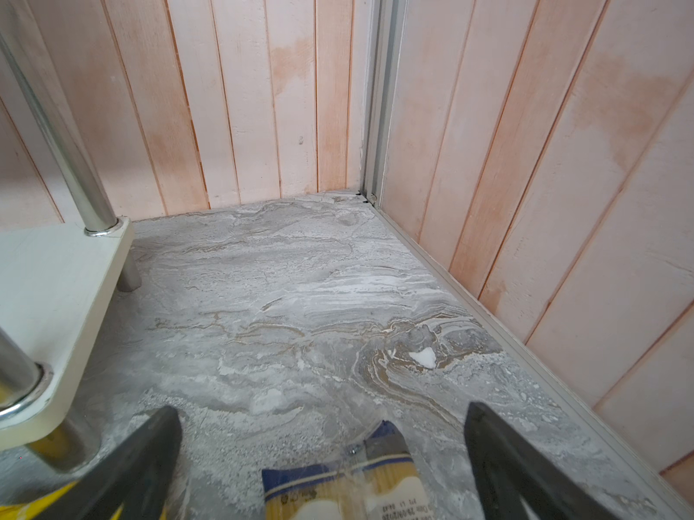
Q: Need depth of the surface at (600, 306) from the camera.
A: About 26.2 cm
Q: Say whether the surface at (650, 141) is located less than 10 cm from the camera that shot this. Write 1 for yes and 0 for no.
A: 0
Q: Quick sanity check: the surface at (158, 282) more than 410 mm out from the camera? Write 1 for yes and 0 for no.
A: 0
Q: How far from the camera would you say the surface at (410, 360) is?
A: About 24.7 cm
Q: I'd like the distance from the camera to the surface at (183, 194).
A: About 43.1 cm
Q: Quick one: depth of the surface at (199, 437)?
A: About 18.6 cm
